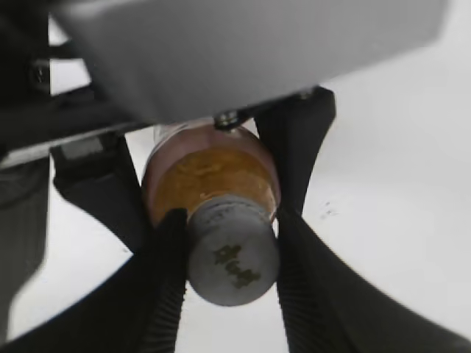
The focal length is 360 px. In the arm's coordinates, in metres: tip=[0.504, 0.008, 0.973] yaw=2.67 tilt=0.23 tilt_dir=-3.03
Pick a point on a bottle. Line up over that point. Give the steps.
Bottle: at (213, 173)
Going straight down, the gripper lands at: (233, 238)
Gap right in the image ≈ -0.004 m
Gap up in the image ≈ 0.017 m
Image right, in the arm's axes = (cos(yaw), sin(yaw)) = (cos(2.67), sin(2.67)) = (-0.891, 0.454)
Image up, in the arm's axes = (-sin(yaw), cos(yaw)) = (-0.454, -0.891)
Move = gap right · image right + gap up · image up = -0.004 · (-0.891, 0.454) + 0.017 · (-0.454, -0.891) = (-0.004, -0.017) m
Goal = tip + move = (0.504, 0.008) + (-0.004, -0.017) = (0.500, -0.009) m
Distance to move = √((-0.004)² + (-0.017)²) = 0.017 m
Lined up before the move (within 0.02 m)? 0.017 < 0.02, so yes
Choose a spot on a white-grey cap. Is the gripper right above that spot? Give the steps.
White-grey cap: at (234, 257)
Going straight down, the gripper lands at: (233, 238)
Gap right in the image ≈ -0.004 m
Gap up in the image ≈ 0.004 m
Image right, in the arm's axes = (cos(yaw), sin(yaw)) = (cos(2.67), sin(2.67)) = (-0.891, 0.454)
Image up, in the arm's axes = (-sin(yaw), cos(yaw)) = (-0.454, -0.891)
Move = gap right · image right + gap up · image up = -0.004 · (-0.891, 0.454) + 0.004 · (-0.454, -0.891) = (0.002, -0.005) m
Goal = tip + move = (0.504, 0.008) + (0.002, -0.005) = (0.506, 0.003) m
Distance to move = √(0.002² + (-0.005)²) = 0.005 m
Lined up (within 0.02 m)? 0.005 < 0.02, so yes
